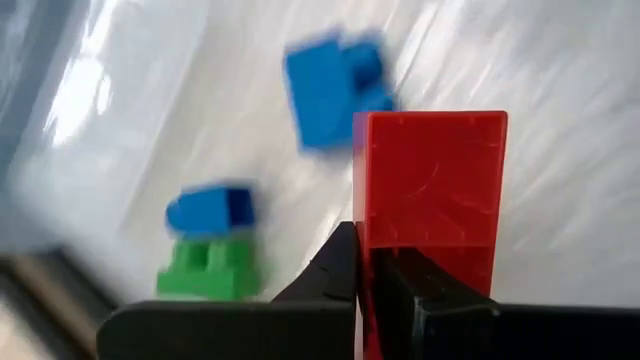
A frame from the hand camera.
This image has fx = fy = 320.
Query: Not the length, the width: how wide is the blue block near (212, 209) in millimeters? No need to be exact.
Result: about 31mm
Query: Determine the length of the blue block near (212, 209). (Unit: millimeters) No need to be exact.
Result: about 57mm
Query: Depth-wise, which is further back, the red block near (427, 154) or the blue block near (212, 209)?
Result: the blue block
